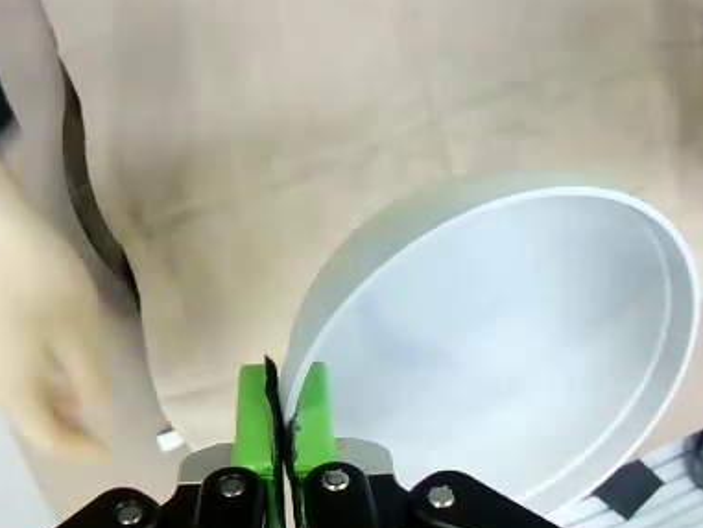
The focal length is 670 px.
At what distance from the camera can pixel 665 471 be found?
672mm

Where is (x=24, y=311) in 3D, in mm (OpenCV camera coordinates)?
(-144, 23, 273)

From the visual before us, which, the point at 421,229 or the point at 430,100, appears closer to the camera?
the point at 421,229

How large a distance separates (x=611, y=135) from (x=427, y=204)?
297mm

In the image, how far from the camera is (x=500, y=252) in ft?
0.541

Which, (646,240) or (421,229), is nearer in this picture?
(421,229)

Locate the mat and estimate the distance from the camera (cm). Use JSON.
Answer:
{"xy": [384, 72], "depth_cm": 36.7}

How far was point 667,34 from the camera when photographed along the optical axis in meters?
0.380

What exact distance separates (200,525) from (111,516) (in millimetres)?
16

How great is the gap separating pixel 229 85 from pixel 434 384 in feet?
0.777

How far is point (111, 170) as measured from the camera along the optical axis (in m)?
0.357

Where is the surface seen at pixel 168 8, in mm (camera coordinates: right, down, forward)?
(-100, -139, 339)

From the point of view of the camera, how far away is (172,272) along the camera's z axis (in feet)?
1.240

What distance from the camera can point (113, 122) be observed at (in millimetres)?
350

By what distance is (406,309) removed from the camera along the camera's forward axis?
170mm

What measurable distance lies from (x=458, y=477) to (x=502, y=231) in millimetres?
71

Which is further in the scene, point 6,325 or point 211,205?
point 211,205

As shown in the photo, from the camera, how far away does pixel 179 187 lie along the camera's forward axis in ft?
1.210
